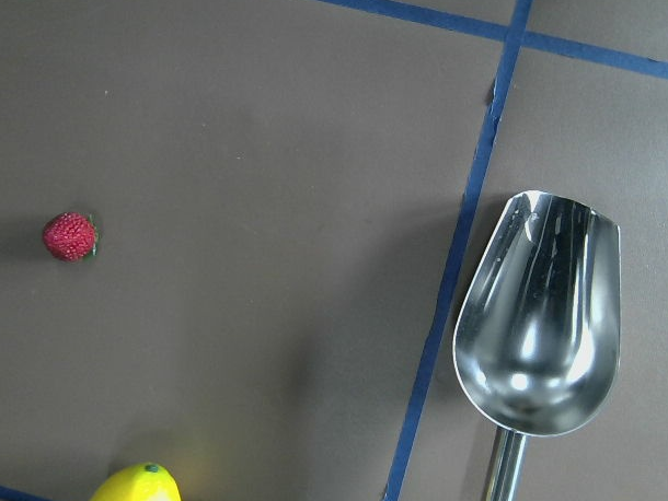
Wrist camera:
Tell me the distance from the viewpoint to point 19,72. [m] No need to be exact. Around 0.35 m
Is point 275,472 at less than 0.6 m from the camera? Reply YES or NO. YES
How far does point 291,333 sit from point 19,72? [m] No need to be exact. Around 0.26 m
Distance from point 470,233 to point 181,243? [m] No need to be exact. Around 0.20 m
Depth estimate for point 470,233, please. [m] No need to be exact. Around 0.33 m
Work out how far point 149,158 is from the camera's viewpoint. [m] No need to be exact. Around 0.34 m
